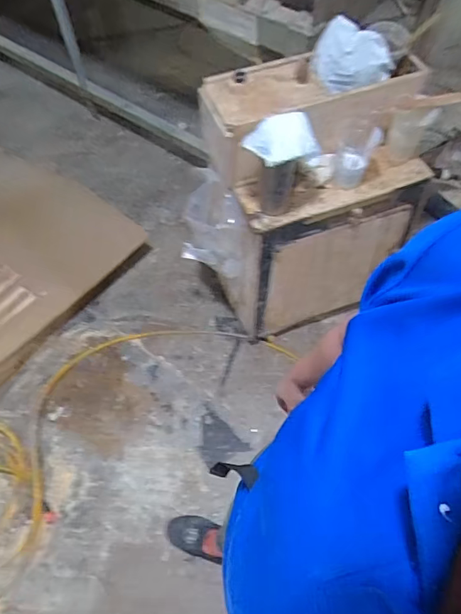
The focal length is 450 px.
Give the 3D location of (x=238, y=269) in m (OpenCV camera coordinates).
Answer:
(0.025, -0.111, 1.313)

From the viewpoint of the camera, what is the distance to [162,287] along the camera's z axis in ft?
5.619

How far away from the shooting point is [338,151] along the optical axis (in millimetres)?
1088

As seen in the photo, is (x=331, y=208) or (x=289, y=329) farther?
(x=289, y=329)

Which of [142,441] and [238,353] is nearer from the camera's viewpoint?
[142,441]

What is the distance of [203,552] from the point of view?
4.026 ft

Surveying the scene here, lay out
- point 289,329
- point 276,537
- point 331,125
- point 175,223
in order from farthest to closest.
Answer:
1. point 175,223
2. point 289,329
3. point 331,125
4. point 276,537

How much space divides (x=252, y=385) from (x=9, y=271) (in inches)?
33.28

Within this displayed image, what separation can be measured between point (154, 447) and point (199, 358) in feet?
1.082

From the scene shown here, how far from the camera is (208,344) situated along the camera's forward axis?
156.4 centimetres

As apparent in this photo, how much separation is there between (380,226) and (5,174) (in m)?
1.424

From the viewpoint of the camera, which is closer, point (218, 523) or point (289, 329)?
point (218, 523)

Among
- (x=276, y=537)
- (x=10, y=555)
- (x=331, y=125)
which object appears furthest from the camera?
(x=10, y=555)

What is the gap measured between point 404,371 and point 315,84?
1023 mm

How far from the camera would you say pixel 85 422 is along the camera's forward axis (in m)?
1.432

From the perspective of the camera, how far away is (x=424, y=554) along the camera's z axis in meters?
0.187

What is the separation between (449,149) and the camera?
6.097ft

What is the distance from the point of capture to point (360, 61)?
106.0cm

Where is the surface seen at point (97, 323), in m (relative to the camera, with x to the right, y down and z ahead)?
(-0.475, 0.060, 1.593)

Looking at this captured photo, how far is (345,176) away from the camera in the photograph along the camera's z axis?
1113 millimetres

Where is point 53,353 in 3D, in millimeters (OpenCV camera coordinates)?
(-610, 162, 1543)

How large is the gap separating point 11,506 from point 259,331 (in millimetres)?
913

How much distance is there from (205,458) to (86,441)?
37.7cm
